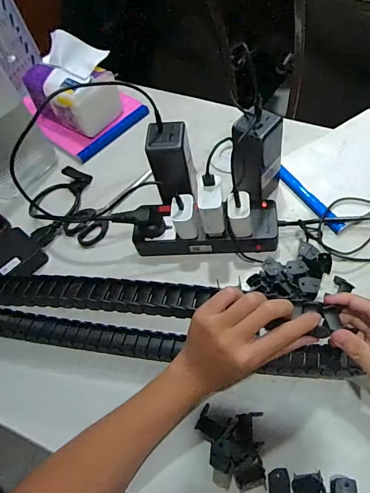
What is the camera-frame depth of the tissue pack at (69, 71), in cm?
65.4
